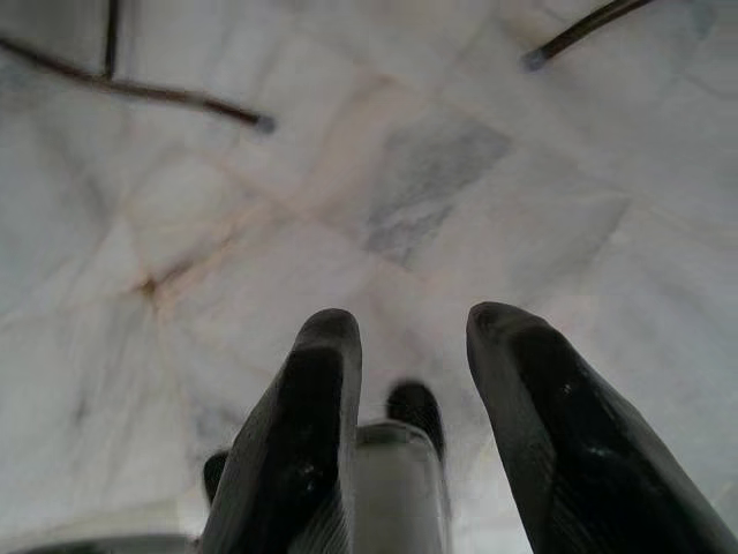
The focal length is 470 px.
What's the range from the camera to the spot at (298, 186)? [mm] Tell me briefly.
Roughly 716 millimeters from the viewpoint.
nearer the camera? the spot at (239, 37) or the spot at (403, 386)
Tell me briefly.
Looks like the spot at (403, 386).
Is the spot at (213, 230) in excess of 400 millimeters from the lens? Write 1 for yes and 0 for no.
1
